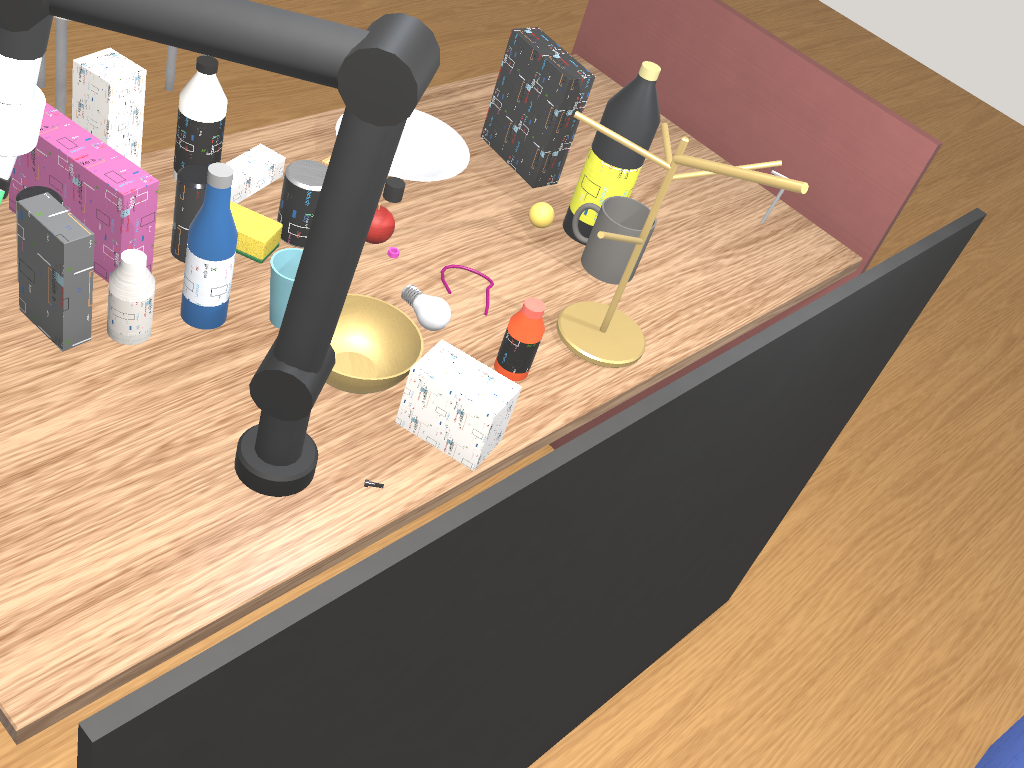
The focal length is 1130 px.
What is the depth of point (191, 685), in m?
0.912
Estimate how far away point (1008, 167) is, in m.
4.929
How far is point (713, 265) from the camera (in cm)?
193.8
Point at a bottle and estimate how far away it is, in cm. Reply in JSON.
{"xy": [612, 158], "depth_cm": 176.6}
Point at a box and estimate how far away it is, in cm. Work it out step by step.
Pixel: (536, 106)
Endpoints: (512, 167), (556, 44)
Apparent size = √((556 − 512)² + (167 − 44)²) = 131 px
True size ≈ 22.2 cm
Depth = focal length × true size ÷ apparent size = 1130 × 22.2 ÷ 131 = 191.5 cm
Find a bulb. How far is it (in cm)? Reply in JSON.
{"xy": [427, 308], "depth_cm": 157.7}
